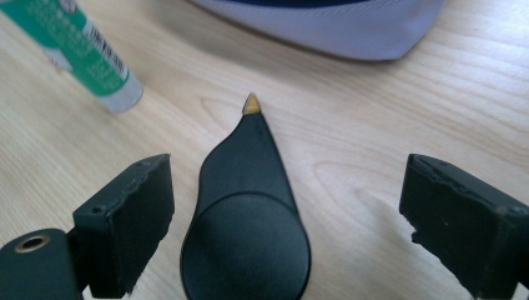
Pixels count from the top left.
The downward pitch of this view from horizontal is 61°.
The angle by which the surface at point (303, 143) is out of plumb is 90°.
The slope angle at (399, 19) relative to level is 84°.
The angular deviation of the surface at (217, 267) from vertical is 85°.
